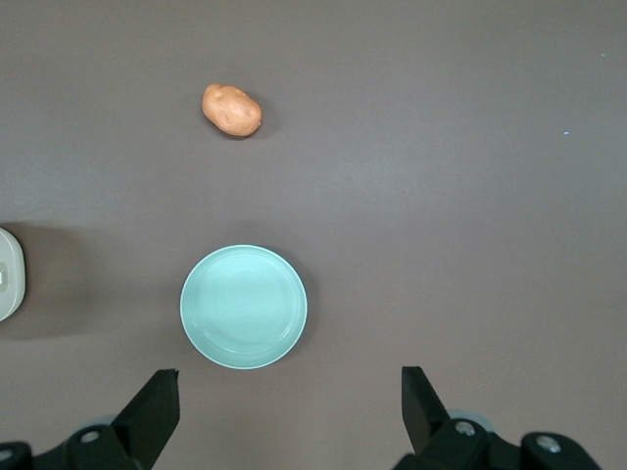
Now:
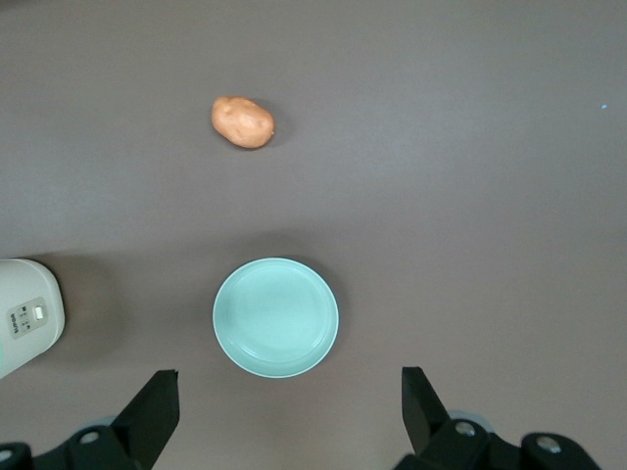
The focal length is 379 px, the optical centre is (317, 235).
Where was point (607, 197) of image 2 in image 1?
[567, 216]
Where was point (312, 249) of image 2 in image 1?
[286, 241]
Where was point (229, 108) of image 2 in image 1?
[220, 94]
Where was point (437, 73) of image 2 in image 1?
[418, 86]
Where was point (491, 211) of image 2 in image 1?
[461, 219]
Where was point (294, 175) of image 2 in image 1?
[276, 167]
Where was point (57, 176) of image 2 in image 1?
[38, 145]
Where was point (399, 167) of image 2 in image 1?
[377, 170]
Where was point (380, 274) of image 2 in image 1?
[351, 272]
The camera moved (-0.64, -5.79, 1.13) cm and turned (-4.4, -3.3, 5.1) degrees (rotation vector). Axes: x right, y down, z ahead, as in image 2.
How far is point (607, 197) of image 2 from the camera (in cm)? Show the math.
In image 1: (567, 216)
Lens distortion: small
Corrected for the turn = (567, 216) rotated by (4.4, 3.3, -5.1) degrees = (598, 161)
Parallax in y = 161 − 197 = -36 px
Pixels from centre = 161 − 235 = -74 px
Depth = (focal length × move down − pixels from centre × move ahead) / parallax = (379 × (-5.79) − (-74) × 1.13) / (-36) = (-2194.41 − (-83.62)) / (-36) = -2110.79 / (-36) = 58.6 cm
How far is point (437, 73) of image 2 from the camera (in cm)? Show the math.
In image 1: (418, 86)
Lens distortion: small
Corrected for the turn = (418, 86) rotated by (4.4, 3.3, -5.1) degrees = (430, 38)
Parallax in y = 38 − 73 = -35 px
Pixels from centre = 38 − 235 = -197 px
Depth = (focal length × move down − pixels from centre × move ahead) / parallax = (379 × (-5.79) − (-197) × 1.13) / (-35) = (-2194.41 − (-222.61)) / (-35) = -1971.8 / (-35) = 56.3 cm
